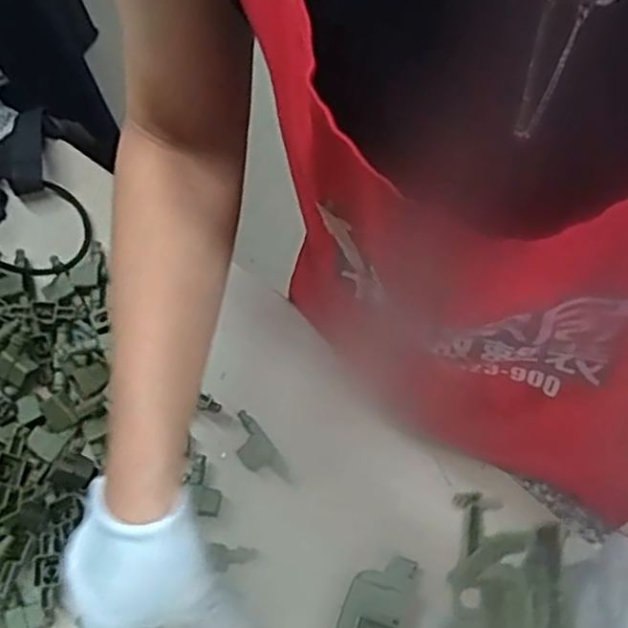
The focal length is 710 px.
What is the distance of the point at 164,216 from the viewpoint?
15.81 inches

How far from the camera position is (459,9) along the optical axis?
0.215m

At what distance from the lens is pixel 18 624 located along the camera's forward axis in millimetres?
503

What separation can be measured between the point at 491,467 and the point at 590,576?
20.4 centimetres

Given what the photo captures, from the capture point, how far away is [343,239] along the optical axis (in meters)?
0.300

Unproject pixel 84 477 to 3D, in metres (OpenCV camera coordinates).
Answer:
(-0.167, 0.123, 0.528)

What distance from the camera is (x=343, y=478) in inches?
20.89

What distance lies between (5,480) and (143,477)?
0.186 meters

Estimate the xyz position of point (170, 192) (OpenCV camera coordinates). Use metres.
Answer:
(-0.076, -0.063, 0.401)

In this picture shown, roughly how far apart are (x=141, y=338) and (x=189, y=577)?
13.6 cm

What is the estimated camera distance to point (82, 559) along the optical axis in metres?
0.411

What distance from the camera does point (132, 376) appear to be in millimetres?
399

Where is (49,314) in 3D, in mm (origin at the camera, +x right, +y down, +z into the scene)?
(-211, 4, 596)

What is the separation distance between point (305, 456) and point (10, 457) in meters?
0.212

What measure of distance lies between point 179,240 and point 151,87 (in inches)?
3.04

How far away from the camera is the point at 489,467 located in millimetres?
535

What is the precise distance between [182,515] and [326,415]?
0.173 meters

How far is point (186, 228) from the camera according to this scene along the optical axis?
405 mm
